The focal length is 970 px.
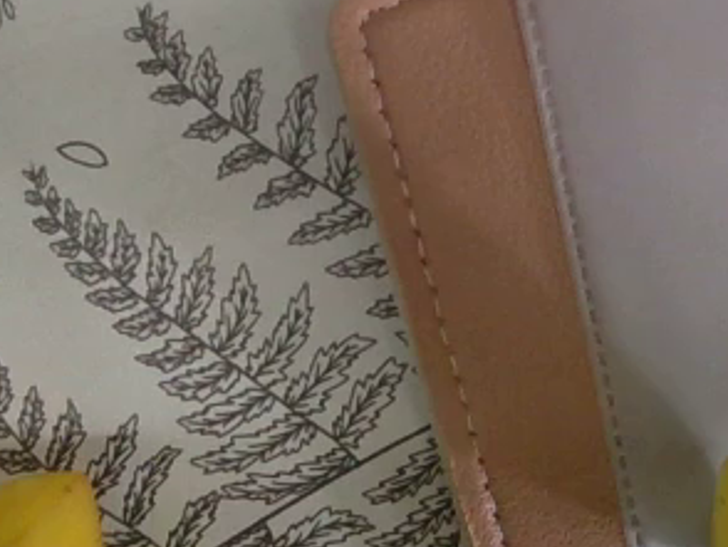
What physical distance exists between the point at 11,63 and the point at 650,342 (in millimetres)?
72

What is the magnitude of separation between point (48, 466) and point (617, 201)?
0.212ft

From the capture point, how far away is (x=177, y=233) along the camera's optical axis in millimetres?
100

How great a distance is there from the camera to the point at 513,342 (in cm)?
9.9

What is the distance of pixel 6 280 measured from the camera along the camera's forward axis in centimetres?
10.1

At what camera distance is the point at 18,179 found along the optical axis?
10.0 cm

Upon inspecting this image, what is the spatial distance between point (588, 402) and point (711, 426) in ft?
0.04

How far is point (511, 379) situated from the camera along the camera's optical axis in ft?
0.33

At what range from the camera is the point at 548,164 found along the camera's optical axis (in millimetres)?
98

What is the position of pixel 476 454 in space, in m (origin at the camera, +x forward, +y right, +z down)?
(0.101, 0.012, 0.018)

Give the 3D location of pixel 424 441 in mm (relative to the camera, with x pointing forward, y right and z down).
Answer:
(102, 6, 17)

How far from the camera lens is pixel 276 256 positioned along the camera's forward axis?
0.10 m

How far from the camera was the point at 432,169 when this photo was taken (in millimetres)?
98

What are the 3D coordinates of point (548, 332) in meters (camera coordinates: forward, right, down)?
(0.099, 0.019, 0.006)

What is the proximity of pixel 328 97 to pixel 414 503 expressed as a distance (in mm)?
43

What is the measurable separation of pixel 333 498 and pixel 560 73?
5.0cm

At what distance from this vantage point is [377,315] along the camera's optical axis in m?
0.10

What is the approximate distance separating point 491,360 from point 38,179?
5.0 cm
